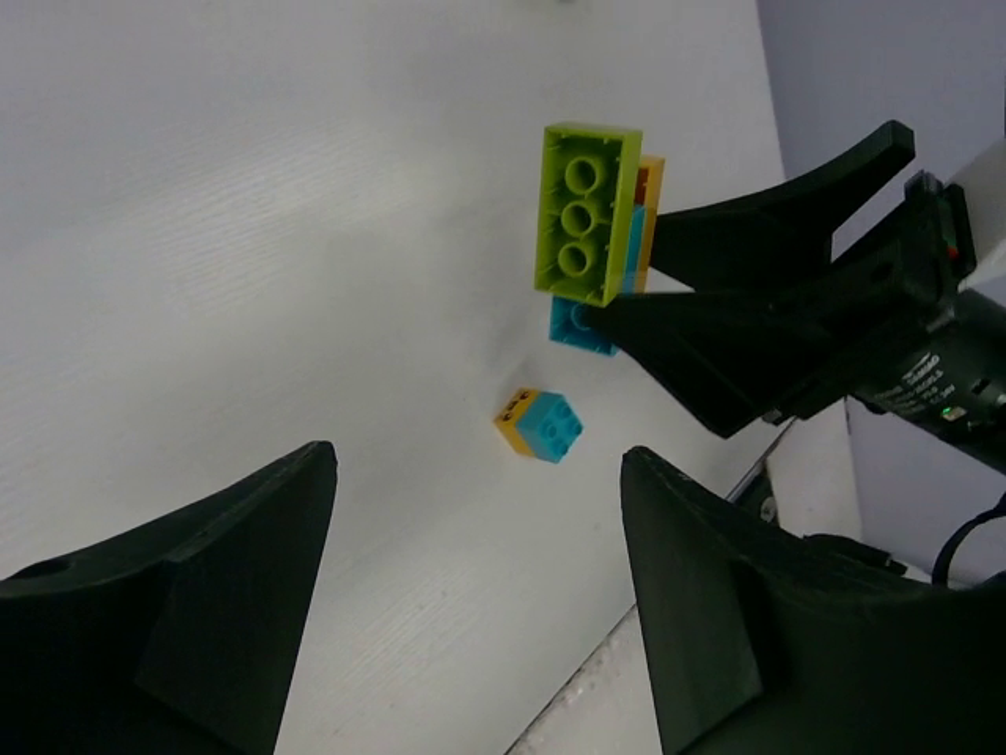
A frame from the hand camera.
Q: longest dimension the lime green brick at [588, 161]
1) 6.3 centimeters
2) 3.3 centimeters
A: 1
Q: Confirm or deny: the lime green brick at [588, 161] is wider than 6.7 centimeters.
1) Yes
2) No
A: 2
Q: Work out whether the lime green brick at [588, 161] or the yellow brick at [525, 397] is the more distant one.
1) the yellow brick
2) the lime green brick
A: 1
